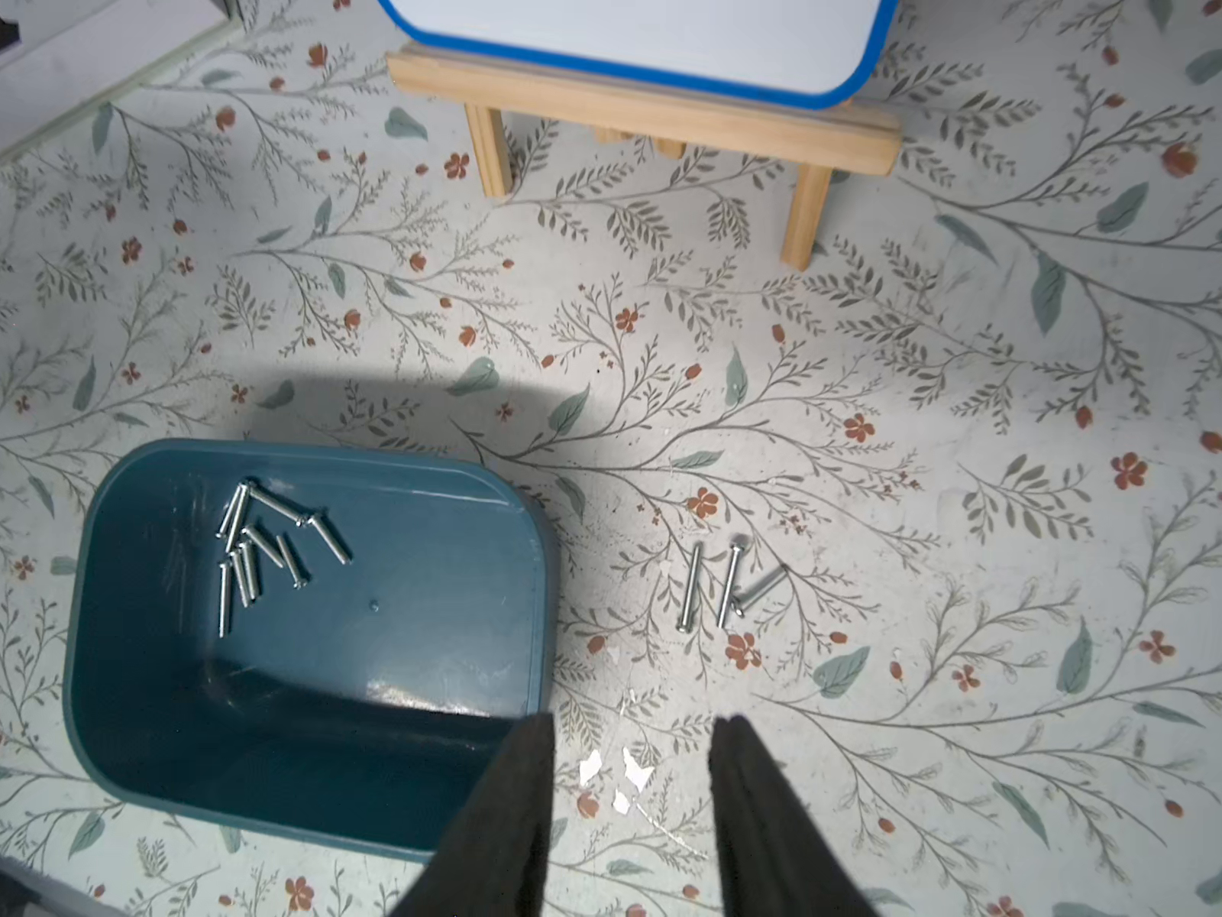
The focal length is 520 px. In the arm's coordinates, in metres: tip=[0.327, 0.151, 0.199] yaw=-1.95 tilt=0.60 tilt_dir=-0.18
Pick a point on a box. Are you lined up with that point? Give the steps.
Box: at (259, 548)
Going straight down, the gripper lands at: (690, 594)
Offset right in the picture ≈ -0.265 m
Offset up in the picture ≈ 0.018 m
Picture right, in the arm's axes = (cos(yaw), sin(yaw)) = (cos(-1.95), sin(-1.95)) = (-0.370, -0.929)
Picture up, in the arm's axes = (-sin(yaw), cos(yaw)) = (0.929, -0.370)
Move = offset right × picture right + offset up × picture up = -0.265 × (-0.370, -0.929) + 0.018 × (0.929, -0.370) = (0.115, 0.240) m
Target = tip + move = (0.327, 0.151) + (0.115, 0.240) = (0.442, 0.391) m
Length of the move = √(0.115² + 0.240²) = 0.266 m
Lined up (within 0.02 m)? 0.266 ≥ 0.02, so no
